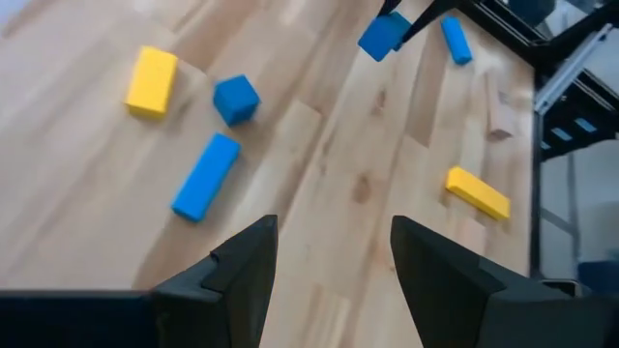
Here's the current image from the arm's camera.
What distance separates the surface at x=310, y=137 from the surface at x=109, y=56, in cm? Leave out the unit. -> 19.7
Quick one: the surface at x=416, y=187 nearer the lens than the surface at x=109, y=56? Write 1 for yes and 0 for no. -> 0
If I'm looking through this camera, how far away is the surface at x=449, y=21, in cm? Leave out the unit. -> 48.6
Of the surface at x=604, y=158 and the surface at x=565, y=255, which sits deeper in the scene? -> surface at x=604, y=158
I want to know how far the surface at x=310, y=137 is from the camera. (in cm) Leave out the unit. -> 32.9
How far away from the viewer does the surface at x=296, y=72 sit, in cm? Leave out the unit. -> 34.9
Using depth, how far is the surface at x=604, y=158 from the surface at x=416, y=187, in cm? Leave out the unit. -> 269.8
